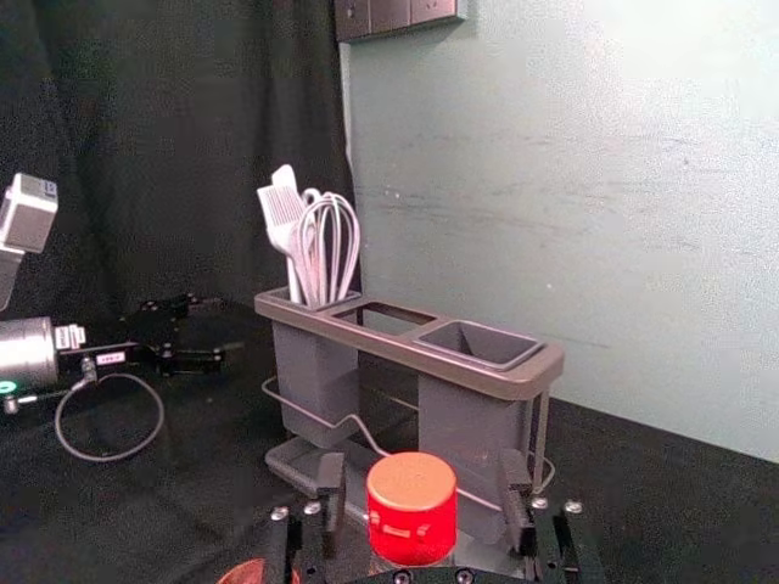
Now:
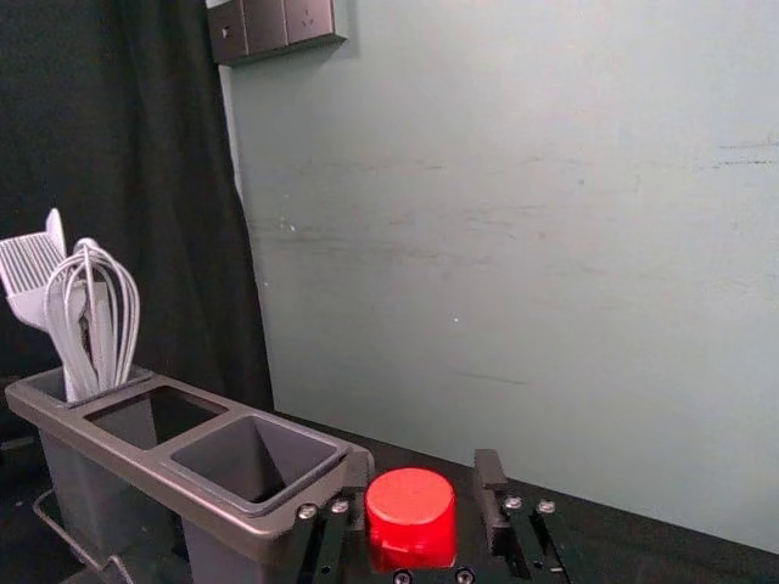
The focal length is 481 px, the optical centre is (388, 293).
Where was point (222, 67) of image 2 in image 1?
[342, 45]
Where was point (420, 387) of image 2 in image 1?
hidden
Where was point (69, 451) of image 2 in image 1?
[307, 345]
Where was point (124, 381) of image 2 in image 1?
[343, 297]
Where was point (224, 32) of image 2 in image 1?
[349, 12]
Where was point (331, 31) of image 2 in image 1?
[453, 13]
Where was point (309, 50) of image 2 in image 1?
[428, 30]
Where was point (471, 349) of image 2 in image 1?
[561, 314]
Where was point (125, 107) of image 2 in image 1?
[260, 80]
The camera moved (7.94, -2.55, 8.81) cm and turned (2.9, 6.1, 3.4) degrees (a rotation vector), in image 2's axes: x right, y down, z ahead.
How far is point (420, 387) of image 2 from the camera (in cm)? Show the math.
Same point in image 1: hidden, so can't triangulate
Estimated depth ≈ 82.2 cm
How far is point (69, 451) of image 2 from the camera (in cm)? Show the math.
Same point in image 1: (307, 345)
Lens distortion: small
With the camera's turn undone = (307, 345) rotated by (-2.9, -6.1, -3.4) degrees = (257, 378)
Shift in x = 257 - 69 = 188 px
Pixels from centre = 257 - 388 = -131 px
Depth = (focal length · move right - pixels from centre · move ahead) / shift = (481 · 7.94 - (-131) · 8.81) / 188 = (3819.14 - (-1154.11)) / 188 = 4973.25 / 188 = 26.5 cm
